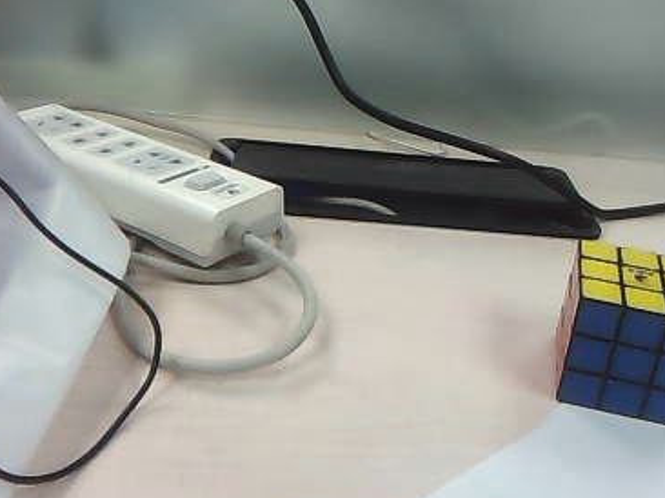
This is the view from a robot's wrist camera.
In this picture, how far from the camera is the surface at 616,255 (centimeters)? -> 39.2
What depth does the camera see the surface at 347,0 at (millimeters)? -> 595
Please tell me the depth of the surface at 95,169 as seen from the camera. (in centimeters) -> 46.2
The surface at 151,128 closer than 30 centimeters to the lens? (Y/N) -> N
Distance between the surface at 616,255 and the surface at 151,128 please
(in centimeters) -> 36.9
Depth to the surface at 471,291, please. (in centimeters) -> 45.8
